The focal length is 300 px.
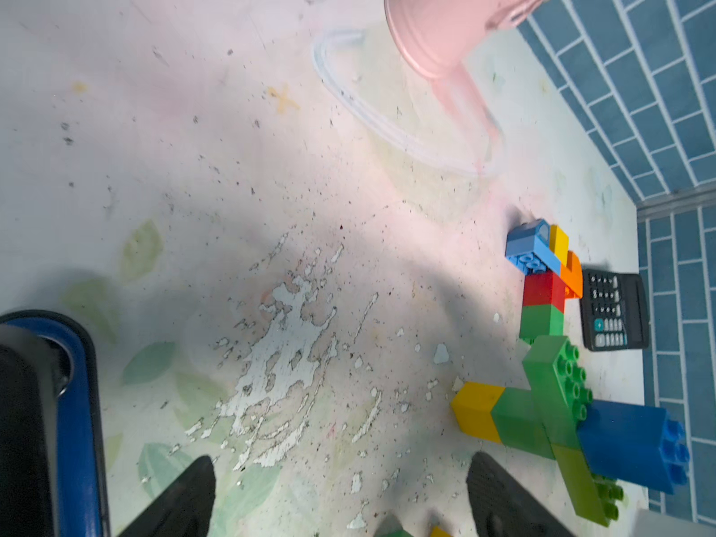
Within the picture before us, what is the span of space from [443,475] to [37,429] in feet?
0.882

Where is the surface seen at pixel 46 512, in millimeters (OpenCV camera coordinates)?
(-94, 69, 81)

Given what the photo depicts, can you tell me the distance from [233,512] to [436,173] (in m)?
0.297

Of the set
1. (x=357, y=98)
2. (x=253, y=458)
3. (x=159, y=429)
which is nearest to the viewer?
(x=159, y=429)

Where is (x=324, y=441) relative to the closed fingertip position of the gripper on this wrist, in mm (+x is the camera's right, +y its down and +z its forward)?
(-17, 51, 100)

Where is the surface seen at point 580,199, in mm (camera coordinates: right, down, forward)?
(368, -104, 529)

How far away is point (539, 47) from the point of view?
1.684 feet

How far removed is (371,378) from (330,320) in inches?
2.13

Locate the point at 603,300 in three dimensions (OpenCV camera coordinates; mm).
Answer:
(375, 47, 482)

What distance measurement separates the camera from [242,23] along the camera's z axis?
7.96 inches

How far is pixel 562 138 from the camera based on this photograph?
1.689 ft

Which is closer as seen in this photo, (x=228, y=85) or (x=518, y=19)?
(x=228, y=85)

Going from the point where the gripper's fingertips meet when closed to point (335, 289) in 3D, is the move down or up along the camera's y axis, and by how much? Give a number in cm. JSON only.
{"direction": "up", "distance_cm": 4.1}

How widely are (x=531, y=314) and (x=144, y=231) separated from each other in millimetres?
378

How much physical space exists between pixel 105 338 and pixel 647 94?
796 millimetres

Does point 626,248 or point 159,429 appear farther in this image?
point 626,248

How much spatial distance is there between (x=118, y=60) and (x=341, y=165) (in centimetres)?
13.9

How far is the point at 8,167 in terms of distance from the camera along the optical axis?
12.4 cm

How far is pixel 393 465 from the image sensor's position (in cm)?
22.2

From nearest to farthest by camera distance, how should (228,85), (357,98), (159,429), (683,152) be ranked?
(159,429) < (228,85) < (357,98) < (683,152)

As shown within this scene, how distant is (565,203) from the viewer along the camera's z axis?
491 millimetres

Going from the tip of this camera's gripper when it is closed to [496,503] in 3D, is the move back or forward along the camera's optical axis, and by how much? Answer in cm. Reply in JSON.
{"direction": "back", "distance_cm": 1.8}

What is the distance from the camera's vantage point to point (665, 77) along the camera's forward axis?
52.6 centimetres

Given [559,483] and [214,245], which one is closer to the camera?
[214,245]

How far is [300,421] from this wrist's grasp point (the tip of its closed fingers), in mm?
104

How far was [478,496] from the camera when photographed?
8.3 cm

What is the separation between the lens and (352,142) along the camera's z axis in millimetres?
245
